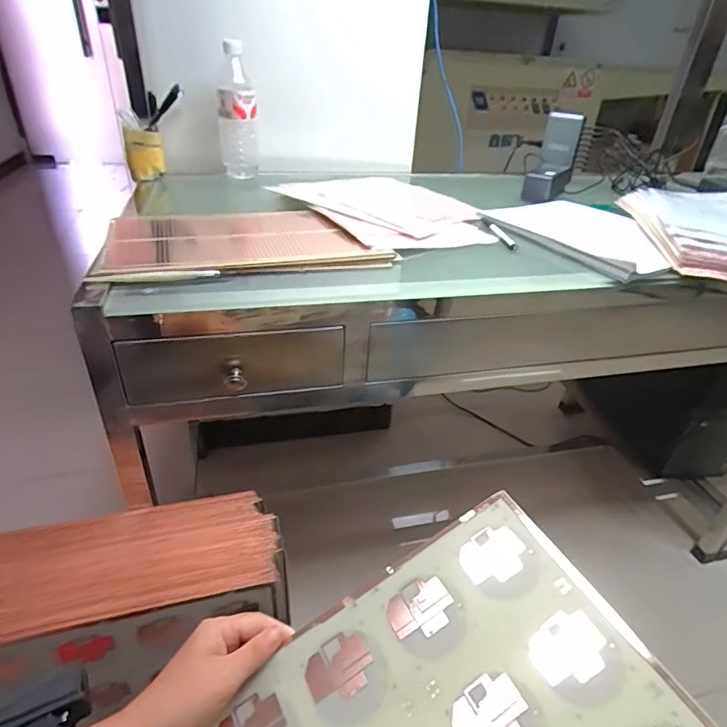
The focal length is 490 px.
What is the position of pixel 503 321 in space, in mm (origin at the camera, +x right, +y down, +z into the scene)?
(180, -55, 629)

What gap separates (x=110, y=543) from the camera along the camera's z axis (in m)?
0.594

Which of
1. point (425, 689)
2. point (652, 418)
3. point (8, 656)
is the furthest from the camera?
point (652, 418)

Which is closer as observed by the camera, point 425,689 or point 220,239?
point 425,689

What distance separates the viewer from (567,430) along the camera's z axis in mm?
1586

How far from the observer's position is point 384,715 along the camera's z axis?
0.370 metres

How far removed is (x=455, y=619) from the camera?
406 millimetres

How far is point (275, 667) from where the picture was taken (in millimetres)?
398

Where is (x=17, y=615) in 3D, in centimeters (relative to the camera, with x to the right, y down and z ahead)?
(-36.5, 26.6, 51.4)

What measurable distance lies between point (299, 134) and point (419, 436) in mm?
876

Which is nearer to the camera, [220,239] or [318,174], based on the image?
[220,239]

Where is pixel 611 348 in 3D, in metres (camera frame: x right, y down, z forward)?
(0.397, -0.024, 0.780)

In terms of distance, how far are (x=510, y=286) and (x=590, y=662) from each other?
0.393m

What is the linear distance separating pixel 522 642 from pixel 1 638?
0.511m

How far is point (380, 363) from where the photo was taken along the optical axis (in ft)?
1.995

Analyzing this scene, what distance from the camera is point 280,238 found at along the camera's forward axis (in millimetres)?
659

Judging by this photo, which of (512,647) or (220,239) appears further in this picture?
(220,239)

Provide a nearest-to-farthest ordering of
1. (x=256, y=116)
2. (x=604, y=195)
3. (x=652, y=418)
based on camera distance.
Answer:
(x=256, y=116) → (x=604, y=195) → (x=652, y=418)

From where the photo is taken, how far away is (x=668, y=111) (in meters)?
1.099

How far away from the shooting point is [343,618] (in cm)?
41.5

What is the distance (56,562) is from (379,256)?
21.03 inches

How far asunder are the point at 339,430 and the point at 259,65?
2.990ft

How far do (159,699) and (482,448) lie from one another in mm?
1284
